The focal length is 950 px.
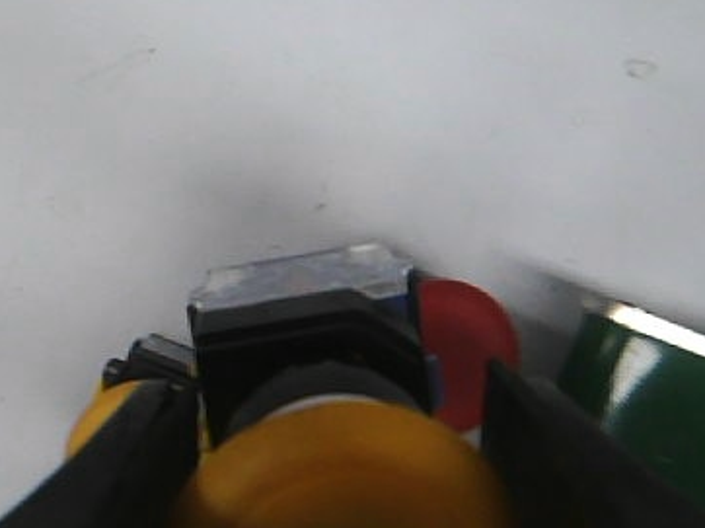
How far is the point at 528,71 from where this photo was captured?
293 mm

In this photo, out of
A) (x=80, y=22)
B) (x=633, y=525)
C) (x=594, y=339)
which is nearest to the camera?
(x=633, y=525)

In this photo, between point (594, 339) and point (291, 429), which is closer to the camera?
point (291, 429)

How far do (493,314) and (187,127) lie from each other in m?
0.116

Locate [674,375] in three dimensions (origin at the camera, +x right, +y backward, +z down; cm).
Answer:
(7.8, -23.4, 2.7)

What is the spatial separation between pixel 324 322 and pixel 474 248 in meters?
0.160

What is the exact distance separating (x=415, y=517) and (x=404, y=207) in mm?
202

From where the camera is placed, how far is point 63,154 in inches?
11.34

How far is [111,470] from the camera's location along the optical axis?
0.313 feet

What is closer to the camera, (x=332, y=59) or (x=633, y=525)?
(x=633, y=525)

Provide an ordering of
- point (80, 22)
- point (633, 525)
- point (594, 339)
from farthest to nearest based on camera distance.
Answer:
point (80, 22) > point (594, 339) > point (633, 525)

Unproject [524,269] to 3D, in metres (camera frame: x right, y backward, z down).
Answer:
(0.054, -0.298, 0.002)

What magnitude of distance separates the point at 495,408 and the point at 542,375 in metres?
0.182

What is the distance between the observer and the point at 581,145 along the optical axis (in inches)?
11.65

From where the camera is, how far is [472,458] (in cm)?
10.2

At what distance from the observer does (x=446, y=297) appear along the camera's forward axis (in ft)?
0.745

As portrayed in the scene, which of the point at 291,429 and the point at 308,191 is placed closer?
the point at 291,429

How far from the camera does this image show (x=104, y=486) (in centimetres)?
9.2

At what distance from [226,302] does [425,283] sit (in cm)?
8.6

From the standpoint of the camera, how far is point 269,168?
292mm

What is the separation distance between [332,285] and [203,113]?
149 mm

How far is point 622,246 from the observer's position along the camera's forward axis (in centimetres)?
29.9

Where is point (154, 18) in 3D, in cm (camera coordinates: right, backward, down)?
(-6.0, -28.5, -7.4)
